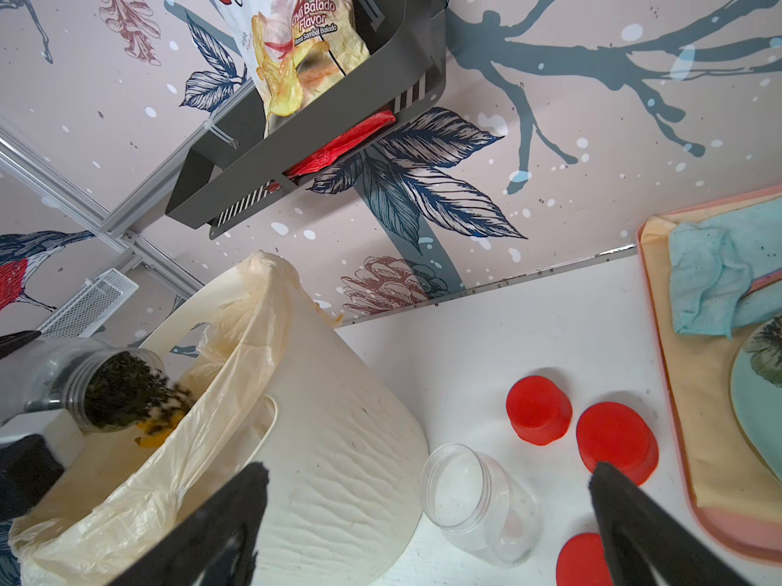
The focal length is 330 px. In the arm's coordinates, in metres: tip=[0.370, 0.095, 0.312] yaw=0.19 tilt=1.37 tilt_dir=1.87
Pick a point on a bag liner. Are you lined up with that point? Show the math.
Bag liner: at (239, 357)
Going straight down, the gripper lands: below the picture
Gap right in the picture ≈ -0.153 m
Gap up in the picture ≈ 0.107 m
Picture right, in the arm's axes = (cos(yaw), sin(yaw)) = (cos(0.19), sin(0.19)) = (0.982, 0.189)
Picture up, in the arm's axes = (-sin(yaw), cos(yaw)) = (-0.189, 0.982)
Move = gap right × picture right + gap up × picture up = -0.153 × (0.982, 0.189) + 0.107 × (-0.189, 0.982) = (-0.170, 0.076) m
Target = tip + move = (0.370, 0.095) + (-0.170, 0.076) = (0.200, 0.171) m
Distance to move = √((-0.170)² + 0.076²) = 0.186 m
Lined up (within 0.02 m)? 0.186 ≥ 0.02, so no
